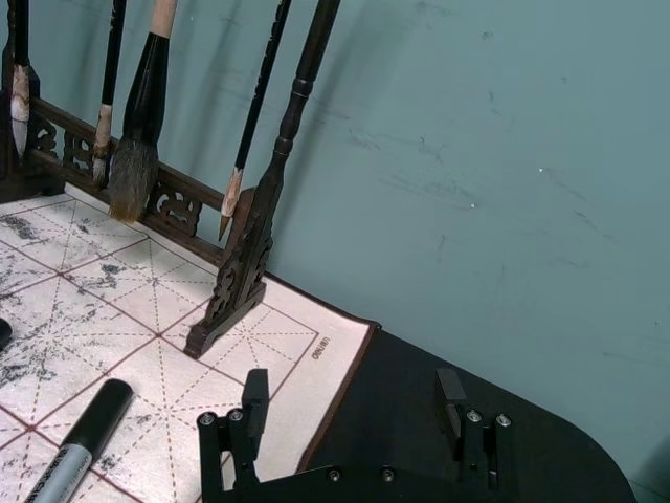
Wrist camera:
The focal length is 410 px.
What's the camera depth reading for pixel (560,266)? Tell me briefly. About 35.0 centimeters.
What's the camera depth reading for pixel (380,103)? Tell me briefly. About 35.0 centimeters.
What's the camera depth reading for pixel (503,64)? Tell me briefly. About 31.5 centimeters.
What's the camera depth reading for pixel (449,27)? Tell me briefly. About 31.8 centimeters.
